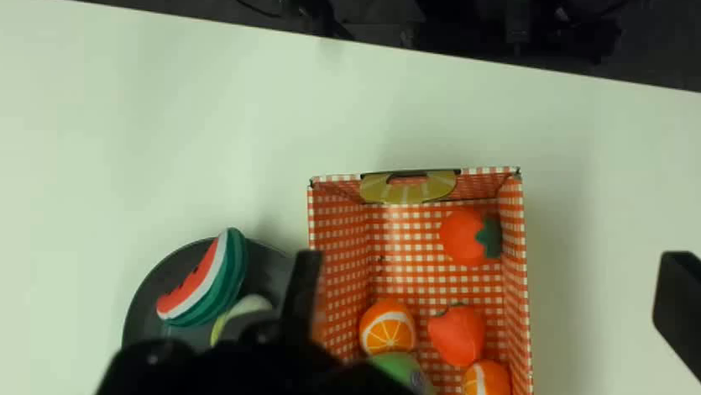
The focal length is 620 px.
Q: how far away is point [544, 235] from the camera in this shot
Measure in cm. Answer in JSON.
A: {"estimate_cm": 58.6}
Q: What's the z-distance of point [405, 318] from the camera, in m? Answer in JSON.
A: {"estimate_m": 0.572}
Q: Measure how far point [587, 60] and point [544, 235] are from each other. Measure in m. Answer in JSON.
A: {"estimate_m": 0.860}
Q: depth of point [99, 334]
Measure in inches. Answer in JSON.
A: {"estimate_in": 28.5}
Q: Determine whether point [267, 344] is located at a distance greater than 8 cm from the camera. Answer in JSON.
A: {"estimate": true}
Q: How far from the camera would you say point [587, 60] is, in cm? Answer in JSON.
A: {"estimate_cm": 131.0}
